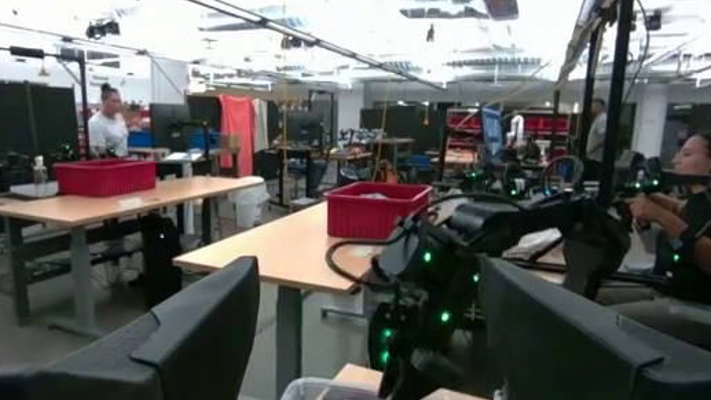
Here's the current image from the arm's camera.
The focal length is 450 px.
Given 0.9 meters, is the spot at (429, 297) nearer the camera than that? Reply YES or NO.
YES.
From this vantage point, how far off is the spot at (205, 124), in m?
4.643 meters.
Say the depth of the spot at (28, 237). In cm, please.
287.7 centimeters.
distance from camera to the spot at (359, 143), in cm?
567.5 centimeters.
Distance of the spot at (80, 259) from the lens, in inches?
104.1 inches.
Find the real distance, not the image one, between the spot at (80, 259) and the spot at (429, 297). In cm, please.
277.8 centimeters.
